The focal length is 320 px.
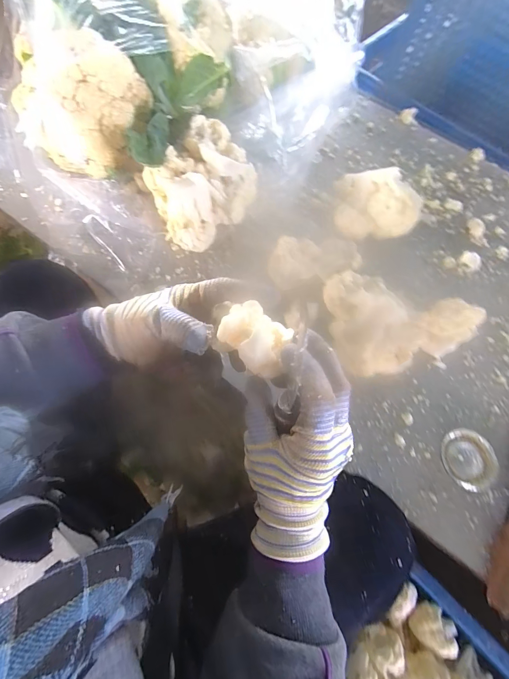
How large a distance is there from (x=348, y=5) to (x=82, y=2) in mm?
732

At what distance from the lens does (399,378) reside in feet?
1.33

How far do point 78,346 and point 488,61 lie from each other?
104.3 cm

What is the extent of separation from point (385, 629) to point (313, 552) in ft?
0.77

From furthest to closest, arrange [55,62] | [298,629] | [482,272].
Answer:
1. [482,272]
2. [55,62]
3. [298,629]

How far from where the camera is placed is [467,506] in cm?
36.0

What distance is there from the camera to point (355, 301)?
1.290 feet

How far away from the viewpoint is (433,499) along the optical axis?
1.172 ft

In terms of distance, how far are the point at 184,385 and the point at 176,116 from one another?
1.482 feet

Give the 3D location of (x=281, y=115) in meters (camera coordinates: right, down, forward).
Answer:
(0.037, -0.301, 0.431)

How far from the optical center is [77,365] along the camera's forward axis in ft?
0.93

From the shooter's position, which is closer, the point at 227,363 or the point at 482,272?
the point at 227,363

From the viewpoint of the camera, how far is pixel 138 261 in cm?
45.3

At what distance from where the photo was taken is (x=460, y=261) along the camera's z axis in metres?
0.47

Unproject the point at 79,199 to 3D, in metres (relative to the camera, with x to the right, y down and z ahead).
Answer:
(-0.246, -0.197, 0.451)

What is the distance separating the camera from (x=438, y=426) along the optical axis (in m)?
0.39

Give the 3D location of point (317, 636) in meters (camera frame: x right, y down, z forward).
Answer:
(0.040, 0.189, 0.204)

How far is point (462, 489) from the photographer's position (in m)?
0.36

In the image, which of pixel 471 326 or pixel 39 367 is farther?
pixel 471 326

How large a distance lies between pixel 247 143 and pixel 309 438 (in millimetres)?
416

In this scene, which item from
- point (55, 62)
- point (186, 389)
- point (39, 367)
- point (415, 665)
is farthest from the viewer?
point (186, 389)

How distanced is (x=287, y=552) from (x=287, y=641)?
4.7 centimetres
